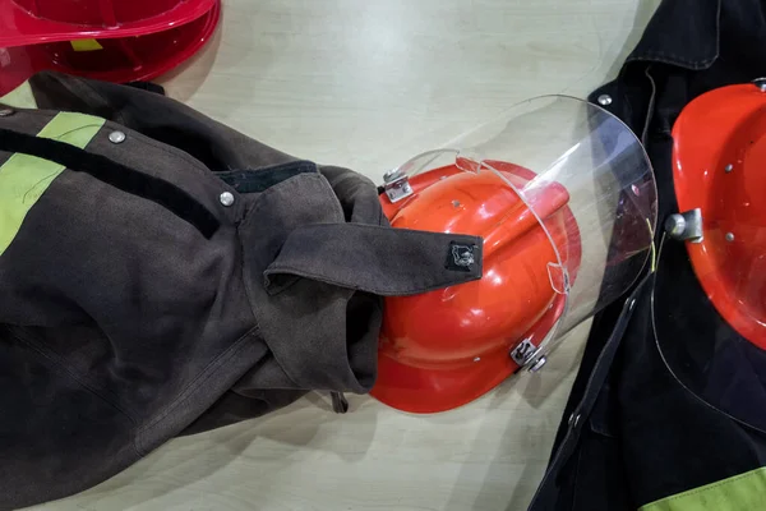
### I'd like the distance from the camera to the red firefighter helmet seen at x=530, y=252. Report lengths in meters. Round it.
0.91 m

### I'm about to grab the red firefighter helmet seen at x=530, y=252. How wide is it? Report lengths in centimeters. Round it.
25 cm

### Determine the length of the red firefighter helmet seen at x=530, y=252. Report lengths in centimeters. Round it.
37 cm

